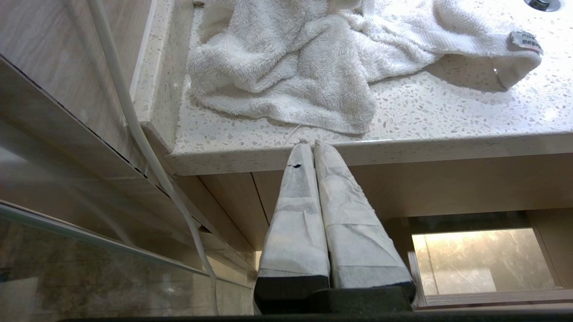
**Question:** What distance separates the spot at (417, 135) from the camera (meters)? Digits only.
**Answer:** 0.214

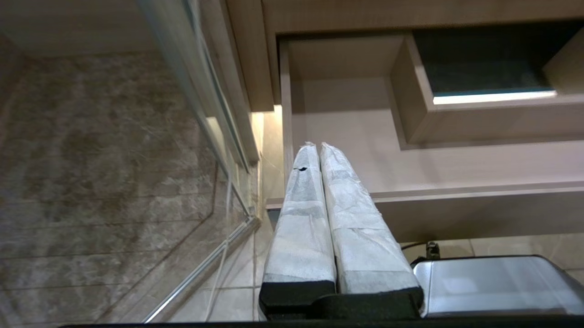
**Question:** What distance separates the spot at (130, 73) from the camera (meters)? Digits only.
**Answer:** 0.928

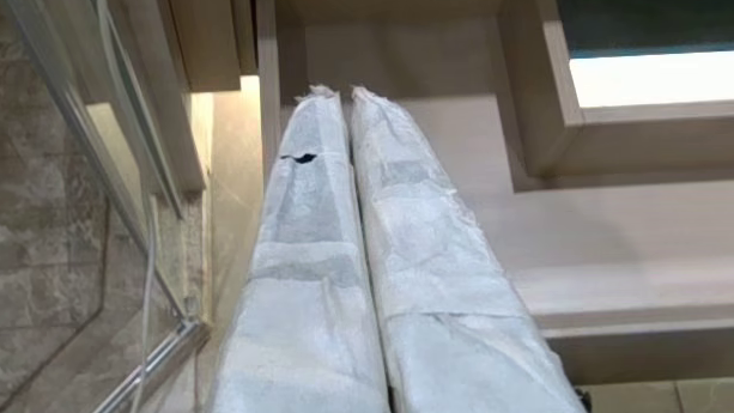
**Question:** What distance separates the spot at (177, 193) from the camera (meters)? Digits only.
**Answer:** 0.870

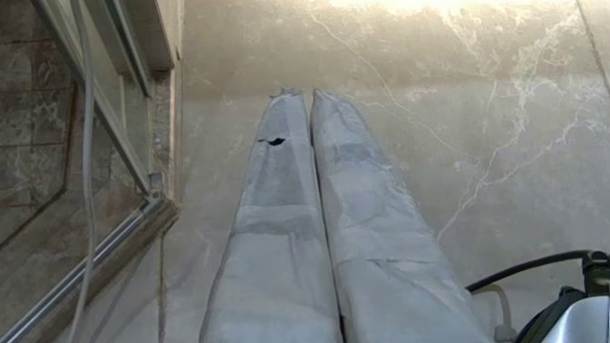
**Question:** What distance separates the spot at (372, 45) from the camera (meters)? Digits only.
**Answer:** 0.725

